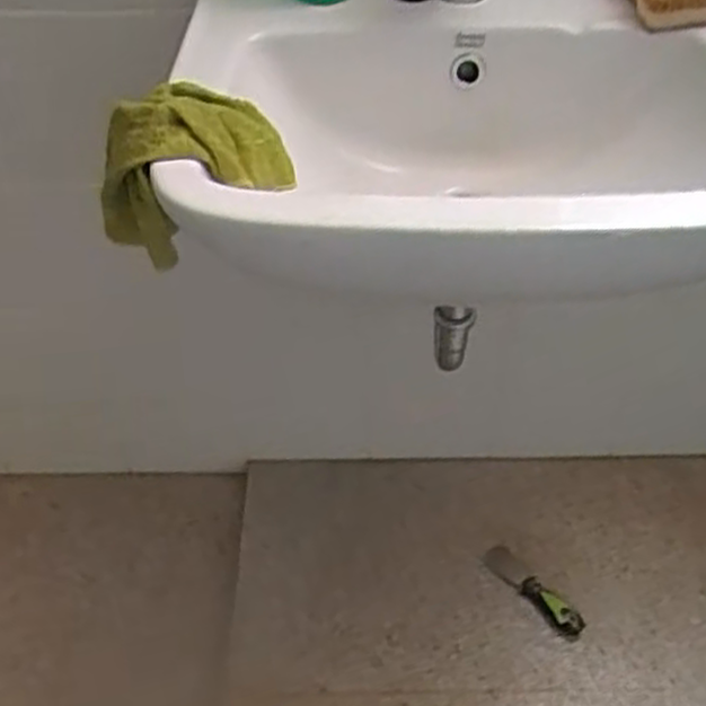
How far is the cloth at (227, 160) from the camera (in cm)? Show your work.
Opposite edges: (105, 234), (272, 124)
Real size ≈ 15.2 cm
Size in pixels = √((272 − 105)² + (234 − 124)²) = 200 px
Focal length ≈ 870 px
Depth = focal length × real size ÷ size in pixels = 870 × 15.2 ÷ 200 = 66.1 cm
